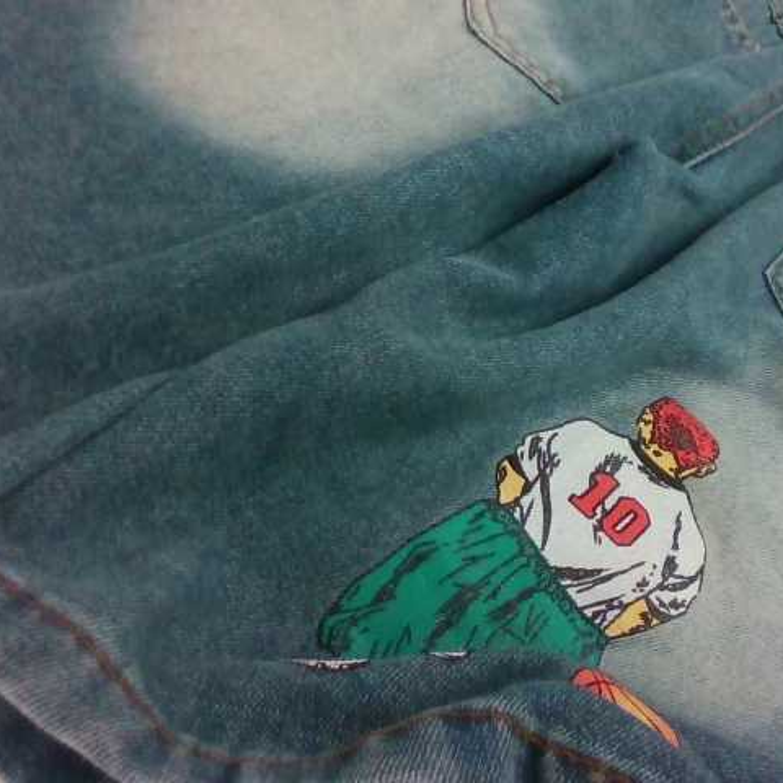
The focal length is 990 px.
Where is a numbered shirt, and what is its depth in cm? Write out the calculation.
Pixel: (615, 530)
Edge pixels: (550, 431), (676, 614)
Apparent size = √((676 - 550)² + (614 - 431)²) = 222 px
Physical size ≈ 5.6 cm
Depth = focal length × physical size / apparent size = 990 × 5.6 / 222 = 25.0 cm
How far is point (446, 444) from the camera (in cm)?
24.4
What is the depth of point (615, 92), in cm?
31.3
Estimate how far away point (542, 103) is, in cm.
33.5
